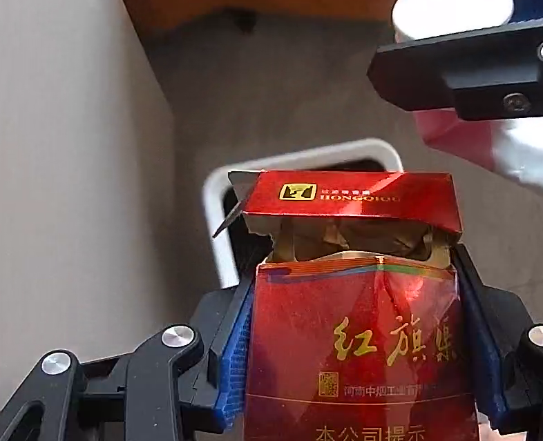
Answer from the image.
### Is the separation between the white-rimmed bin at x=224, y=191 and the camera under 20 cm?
No.

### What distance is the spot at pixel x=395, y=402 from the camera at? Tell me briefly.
The camera is separated from the spot at pixel x=395, y=402 by 8 cm.

